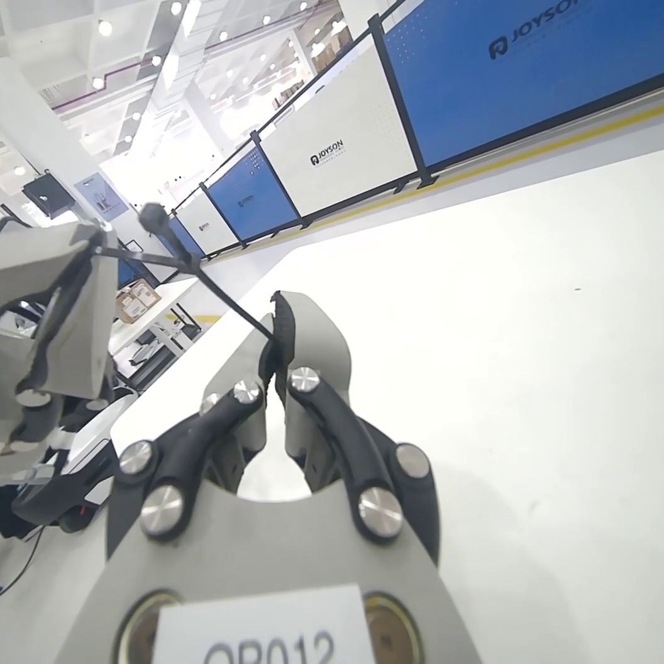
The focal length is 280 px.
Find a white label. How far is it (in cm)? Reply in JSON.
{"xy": [319, 625], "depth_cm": 4.2}
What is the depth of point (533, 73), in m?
1.40
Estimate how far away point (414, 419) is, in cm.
22.0
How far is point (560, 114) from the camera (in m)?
1.44
